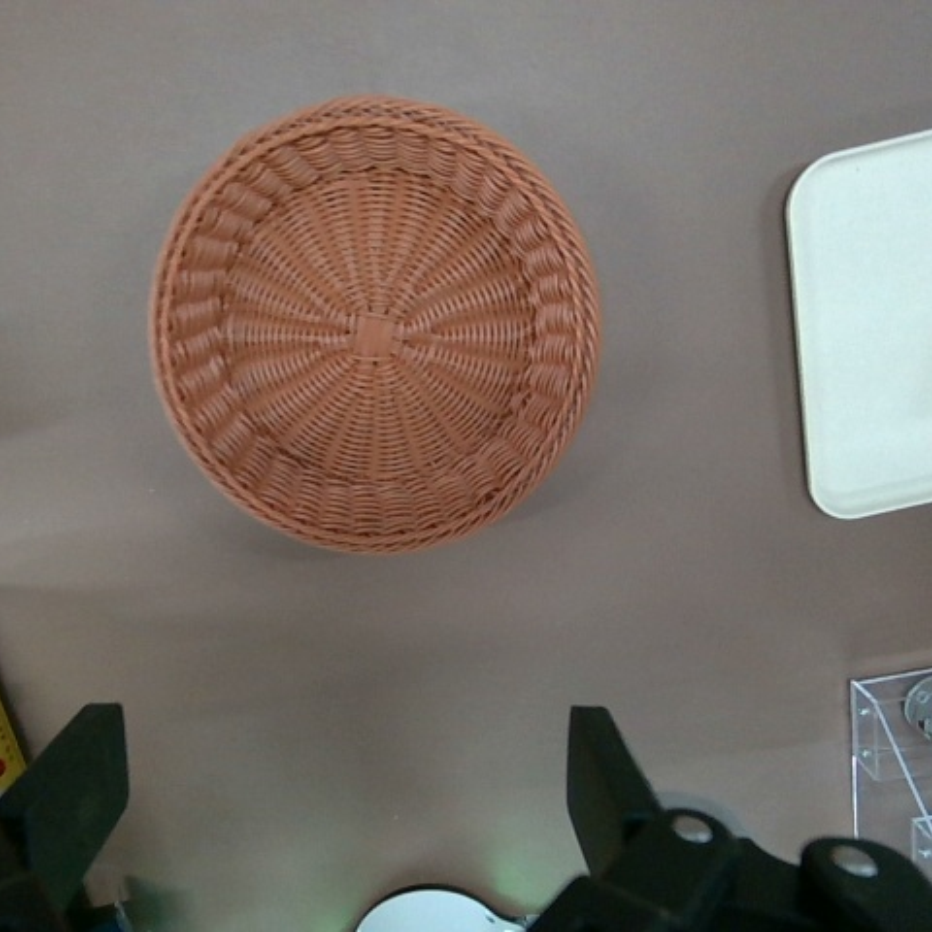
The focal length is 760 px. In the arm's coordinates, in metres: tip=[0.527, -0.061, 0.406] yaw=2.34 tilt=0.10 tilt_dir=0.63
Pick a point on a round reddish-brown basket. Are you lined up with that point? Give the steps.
Round reddish-brown basket: at (375, 315)
Spot straight below the gripper: (395, 407)
Offset right in the picture ≈ -0.012 m
Offset up in the picture ≈ 0.065 m
Picture right, in the arm's axes = (cos(yaw), sin(yaw)) = (cos(2.34), sin(2.34)) = (-0.696, 0.718)
Picture up, in the arm's axes = (-sin(yaw), cos(yaw)) = (-0.718, -0.696)
Move = offset right × picture right + offset up × picture up = -0.012 × (-0.696, 0.718) + 0.065 × (-0.718, -0.696) = (-0.038, -0.054) m
Goal = tip + move = (0.527, -0.061) + (-0.038, -0.054) = (0.489, -0.115) m
Length of the move = √((-0.038)² + (-0.054)²) = 0.066 m
Lined up (within 0.02 m)? 0.066 ≥ 0.02, so no
